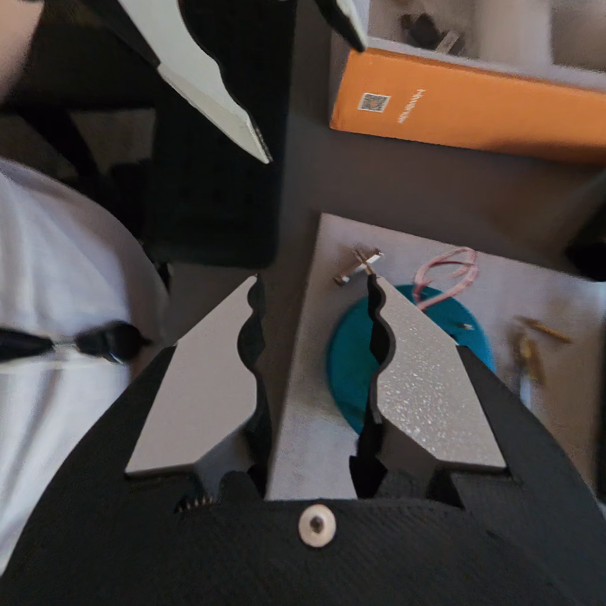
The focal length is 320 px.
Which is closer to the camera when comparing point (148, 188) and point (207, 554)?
point (207, 554)

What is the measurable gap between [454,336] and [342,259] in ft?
0.351

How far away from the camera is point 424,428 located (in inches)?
2.66

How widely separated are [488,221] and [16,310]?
0.368 m

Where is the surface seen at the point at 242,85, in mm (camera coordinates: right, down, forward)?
(-45, -170, 254)

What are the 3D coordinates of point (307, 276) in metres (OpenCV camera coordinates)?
(0.005, -0.022, 0.267)

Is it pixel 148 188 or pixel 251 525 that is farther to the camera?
pixel 148 188

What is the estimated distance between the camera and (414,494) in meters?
0.063

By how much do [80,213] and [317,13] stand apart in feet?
0.891

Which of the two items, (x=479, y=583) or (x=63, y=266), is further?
(x=63, y=266)

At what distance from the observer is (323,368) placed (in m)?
0.260

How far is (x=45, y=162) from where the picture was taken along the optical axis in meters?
0.943

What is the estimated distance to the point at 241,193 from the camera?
249 mm

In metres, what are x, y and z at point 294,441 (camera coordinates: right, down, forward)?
(-0.005, 0.112, 0.254)

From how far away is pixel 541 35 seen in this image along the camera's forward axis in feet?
0.731

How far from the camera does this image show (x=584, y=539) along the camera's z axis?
49 mm

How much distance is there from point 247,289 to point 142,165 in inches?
15.10

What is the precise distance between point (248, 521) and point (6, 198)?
269 millimetres

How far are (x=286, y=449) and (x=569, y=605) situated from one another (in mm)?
232

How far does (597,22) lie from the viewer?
9.28 inches

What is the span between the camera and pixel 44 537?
0.055m
